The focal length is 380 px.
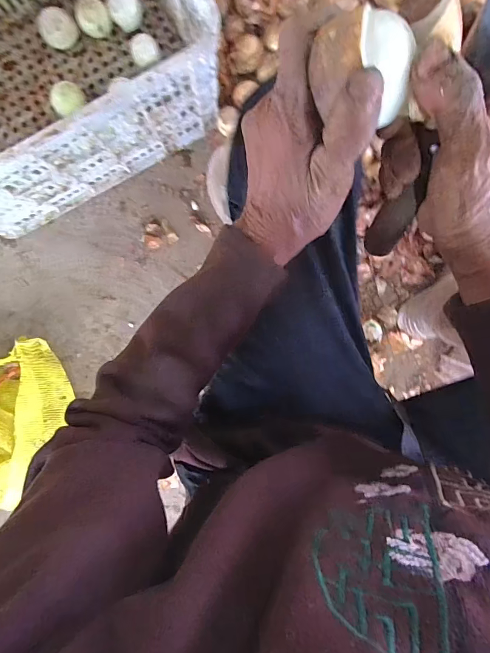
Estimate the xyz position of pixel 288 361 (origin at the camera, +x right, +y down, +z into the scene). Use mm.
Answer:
(41, 34, 362)

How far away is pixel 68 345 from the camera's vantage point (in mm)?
814

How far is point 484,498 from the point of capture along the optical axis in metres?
0.230

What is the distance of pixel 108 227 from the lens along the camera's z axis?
767 millimetres

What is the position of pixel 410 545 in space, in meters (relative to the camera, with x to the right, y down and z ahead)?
(0.079, 0.104, 0.179)

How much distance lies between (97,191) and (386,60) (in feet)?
2.241

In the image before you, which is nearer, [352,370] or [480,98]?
[480,98]

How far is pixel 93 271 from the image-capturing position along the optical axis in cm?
78.6

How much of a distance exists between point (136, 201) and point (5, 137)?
0.265m

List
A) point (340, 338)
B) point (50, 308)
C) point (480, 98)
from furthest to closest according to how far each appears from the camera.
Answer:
point (50, 308) → point (340, 338) → point (480, 98)

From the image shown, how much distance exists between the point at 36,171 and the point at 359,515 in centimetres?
61.9

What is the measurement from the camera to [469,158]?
0.645 feet

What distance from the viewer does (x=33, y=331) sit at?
0.804 m

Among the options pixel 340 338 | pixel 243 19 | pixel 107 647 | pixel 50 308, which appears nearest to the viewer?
pixel 107 647

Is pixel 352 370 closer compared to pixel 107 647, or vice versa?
pixel 107 647

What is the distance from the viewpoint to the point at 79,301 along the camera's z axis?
79.6 centimetres

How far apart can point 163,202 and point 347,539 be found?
71.2cm

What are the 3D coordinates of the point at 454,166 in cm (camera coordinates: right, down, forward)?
(11.0, -8.4, 20.3)

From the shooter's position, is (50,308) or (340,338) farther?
(50,308)

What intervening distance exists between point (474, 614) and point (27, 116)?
914mm

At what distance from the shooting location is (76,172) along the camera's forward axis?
63.3 cm

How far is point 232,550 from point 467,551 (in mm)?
107

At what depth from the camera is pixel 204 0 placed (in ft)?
1.556
